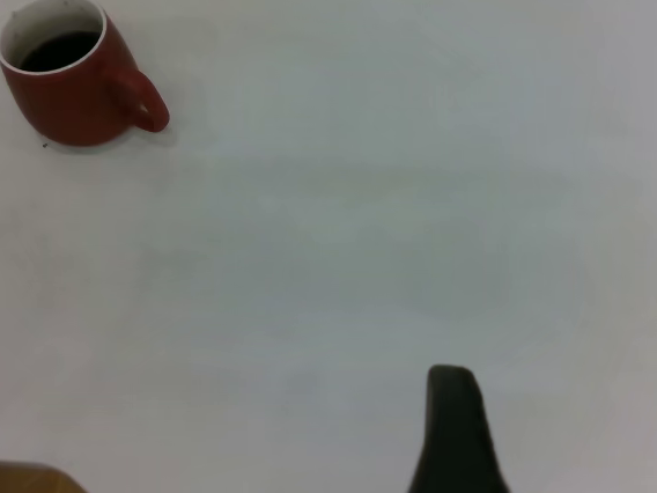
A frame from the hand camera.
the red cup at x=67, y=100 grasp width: 4 in
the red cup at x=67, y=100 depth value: 21 in
